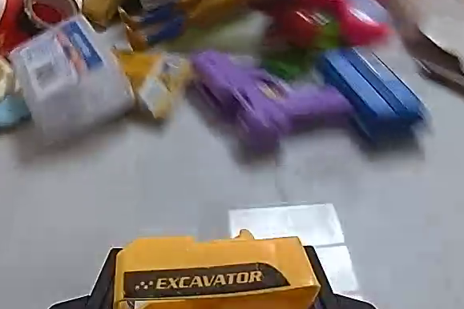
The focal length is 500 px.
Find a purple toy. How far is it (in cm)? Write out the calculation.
Position in the image: (244, 96)
Endpoints: (251, 150), (274, 76)
Apparent size = sqrt((274 - 251)^2 + (150 - 76)^2) = 77 px
Actual size: about 5.0 cm
Depth = focal length * actual size / apparent size = 500 * 5.0 / 77 = 32.5 cm
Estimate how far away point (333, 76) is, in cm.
32.4
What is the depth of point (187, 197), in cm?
27.4
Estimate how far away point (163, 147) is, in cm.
30.6
